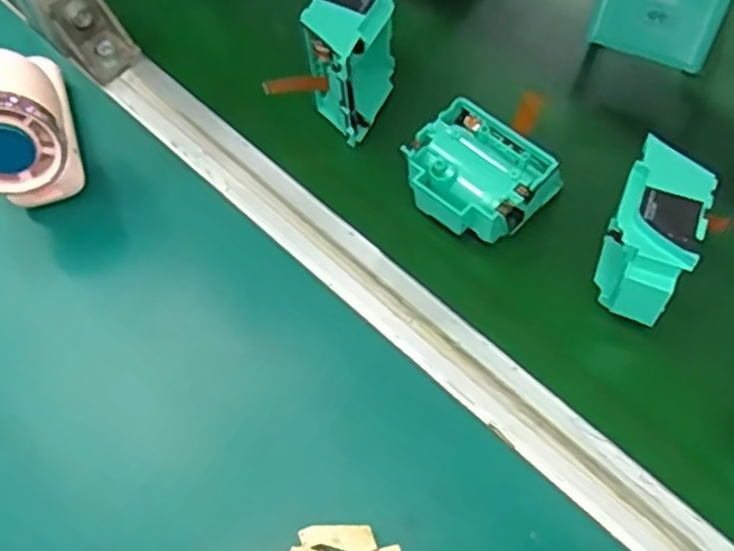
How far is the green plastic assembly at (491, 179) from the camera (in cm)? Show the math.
Endpoints: (416, 133), (536, 213)
Real size ≈ 8.5 cm
Size in the image = √((536 − 416)² + (213 − 133)²) = 144 px
Focal length ≈ 730 px
Depth = focal length × real size / size in the image = 730 × 8.5 / 144 = 43.1 cm
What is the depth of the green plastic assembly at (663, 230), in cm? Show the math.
Endpoints: (686, 156), (620, 317)
Real size ≈ 9.4 cm
Size in the image = √((686 − 620)² + (317 − 156)²) = 174 px
Depth = focal length × real size / size in the image = 730 × 9.4 / 174 = 39.4 cm
